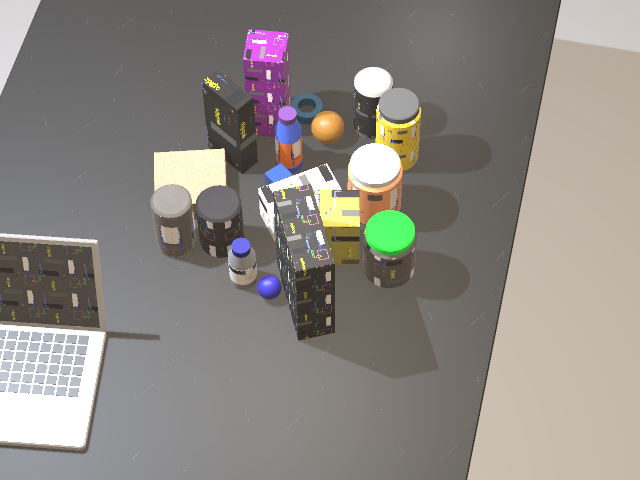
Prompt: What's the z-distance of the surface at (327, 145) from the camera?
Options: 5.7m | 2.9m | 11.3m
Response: 2.9m

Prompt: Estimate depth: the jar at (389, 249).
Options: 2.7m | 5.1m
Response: 2.7m

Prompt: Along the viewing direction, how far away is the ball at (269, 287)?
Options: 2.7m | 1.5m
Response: 2.7m

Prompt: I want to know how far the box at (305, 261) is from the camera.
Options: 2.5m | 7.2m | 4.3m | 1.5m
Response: 2.5m

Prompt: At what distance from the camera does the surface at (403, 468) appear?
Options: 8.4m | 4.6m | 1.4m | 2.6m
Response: 2.6m

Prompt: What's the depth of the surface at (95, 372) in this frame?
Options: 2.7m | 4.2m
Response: 2.7m

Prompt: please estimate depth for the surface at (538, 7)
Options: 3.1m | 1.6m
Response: 3.1m

